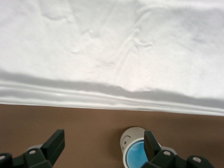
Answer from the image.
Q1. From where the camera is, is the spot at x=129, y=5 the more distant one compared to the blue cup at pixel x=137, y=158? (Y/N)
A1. Y

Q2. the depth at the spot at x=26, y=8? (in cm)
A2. 34.8

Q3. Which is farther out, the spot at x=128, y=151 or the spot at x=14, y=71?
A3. spot at x=14, y=71

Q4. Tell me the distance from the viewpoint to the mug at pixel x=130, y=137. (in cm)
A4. 33.2

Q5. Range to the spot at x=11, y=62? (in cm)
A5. 34.8

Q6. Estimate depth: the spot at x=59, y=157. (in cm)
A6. 37.4

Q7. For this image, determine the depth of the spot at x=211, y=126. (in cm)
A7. 39.7

